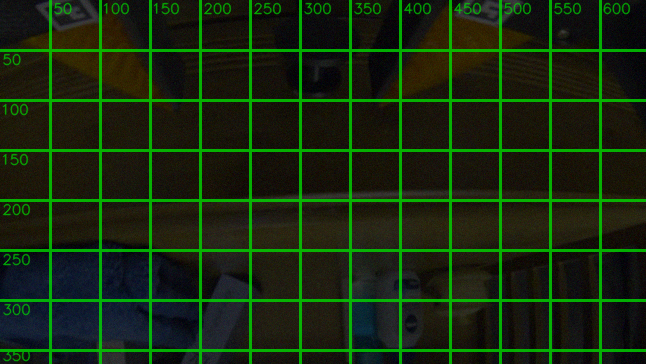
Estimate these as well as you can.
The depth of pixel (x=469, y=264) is 42 centimeters.
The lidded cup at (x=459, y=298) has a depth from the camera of 41 centimeters.
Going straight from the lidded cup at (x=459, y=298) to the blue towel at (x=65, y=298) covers 41 centimeters.
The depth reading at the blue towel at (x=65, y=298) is 14 centimeters.
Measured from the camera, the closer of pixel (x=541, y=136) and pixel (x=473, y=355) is pixel (x=541, y=136).
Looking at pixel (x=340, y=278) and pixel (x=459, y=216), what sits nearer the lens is pixel (x=459, y=216).
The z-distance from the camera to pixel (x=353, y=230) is 19 centimeters.
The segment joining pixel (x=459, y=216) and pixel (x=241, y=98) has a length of 13 centimeters.
